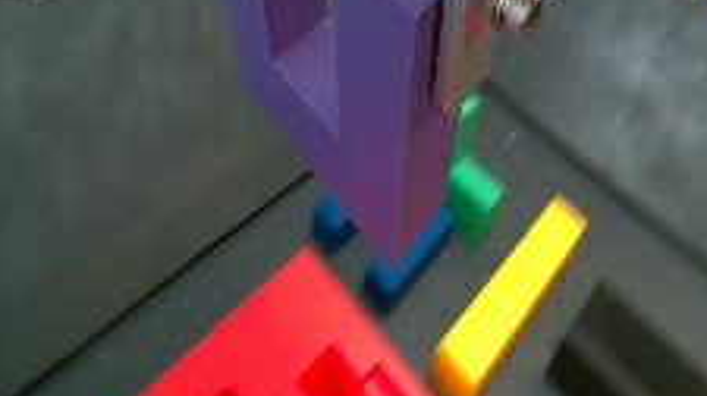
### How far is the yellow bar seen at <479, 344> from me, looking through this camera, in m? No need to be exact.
Roughly 0.40 meters from the viewpoint.

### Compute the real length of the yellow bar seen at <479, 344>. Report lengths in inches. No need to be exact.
It comes to about 8 inches.

